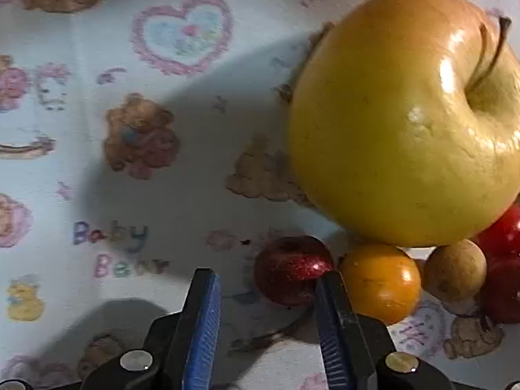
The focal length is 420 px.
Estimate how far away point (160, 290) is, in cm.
14.1
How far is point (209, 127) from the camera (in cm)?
16.6
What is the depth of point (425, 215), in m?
0.115
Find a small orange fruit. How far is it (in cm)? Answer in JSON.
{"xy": [380, 277], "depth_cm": 12.3}
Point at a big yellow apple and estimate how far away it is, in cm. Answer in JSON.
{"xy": [411, 131], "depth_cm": 10.6}
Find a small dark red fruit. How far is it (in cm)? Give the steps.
Location: (289, 264)
Endpoints: (271, 300), (310, 236)
Apparent size = √((310 - 271)² + (300 - 236)²) = 75 px
Real size ≈ 2.5 cm
Distance from the camera = focal length · real size / apparent size = 420 · 2.5 / 75 = 14.0 cm
